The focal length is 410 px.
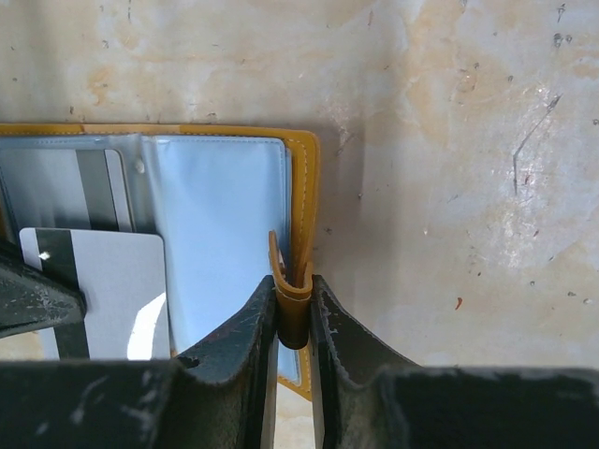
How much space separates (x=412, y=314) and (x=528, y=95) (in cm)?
8.4

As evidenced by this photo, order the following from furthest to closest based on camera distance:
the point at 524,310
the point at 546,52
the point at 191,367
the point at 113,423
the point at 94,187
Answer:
the point at 94,187 > the point at 524,310 > the point at 546,52 > the point at 191,367 > the point at 113,423

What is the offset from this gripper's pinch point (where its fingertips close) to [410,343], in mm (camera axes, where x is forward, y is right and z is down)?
(7, 45, 25)

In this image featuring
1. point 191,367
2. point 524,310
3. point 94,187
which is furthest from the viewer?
point 94,187

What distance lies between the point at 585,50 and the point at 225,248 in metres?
0.132

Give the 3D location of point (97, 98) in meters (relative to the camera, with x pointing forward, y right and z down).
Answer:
(0.161, -0.080, -0.050)

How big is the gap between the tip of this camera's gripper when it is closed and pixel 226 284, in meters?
0.030

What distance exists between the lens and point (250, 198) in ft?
0.471

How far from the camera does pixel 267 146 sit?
0.136 metres

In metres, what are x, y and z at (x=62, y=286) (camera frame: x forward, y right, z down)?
(0.164, -0.096, 0.025)

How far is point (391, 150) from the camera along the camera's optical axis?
0.137 metres

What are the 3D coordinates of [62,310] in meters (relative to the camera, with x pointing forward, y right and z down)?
(0.165, -0.096, 0.035)

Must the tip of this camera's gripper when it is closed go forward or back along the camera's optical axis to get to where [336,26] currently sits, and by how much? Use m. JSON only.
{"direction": "back", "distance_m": 0.019}

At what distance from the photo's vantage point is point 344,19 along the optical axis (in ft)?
0.422

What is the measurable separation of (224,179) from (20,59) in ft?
0.337

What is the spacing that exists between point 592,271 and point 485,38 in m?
0.083

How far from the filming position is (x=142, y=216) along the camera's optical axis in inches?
6.38

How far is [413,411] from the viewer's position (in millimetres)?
31

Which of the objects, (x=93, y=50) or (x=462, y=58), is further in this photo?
(x=93, y=50)

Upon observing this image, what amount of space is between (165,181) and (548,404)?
145 millimetres

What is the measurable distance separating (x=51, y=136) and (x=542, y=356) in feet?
0.680

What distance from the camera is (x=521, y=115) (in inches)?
4.85

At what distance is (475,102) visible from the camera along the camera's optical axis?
126 millimetres

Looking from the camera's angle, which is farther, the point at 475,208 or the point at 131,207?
the point at 131,207

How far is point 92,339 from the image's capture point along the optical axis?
0.578ft

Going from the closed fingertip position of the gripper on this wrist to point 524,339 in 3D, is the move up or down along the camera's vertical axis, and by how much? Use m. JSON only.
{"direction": "down", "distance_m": 0.020}

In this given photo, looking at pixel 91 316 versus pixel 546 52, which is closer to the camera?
pixel 546 52
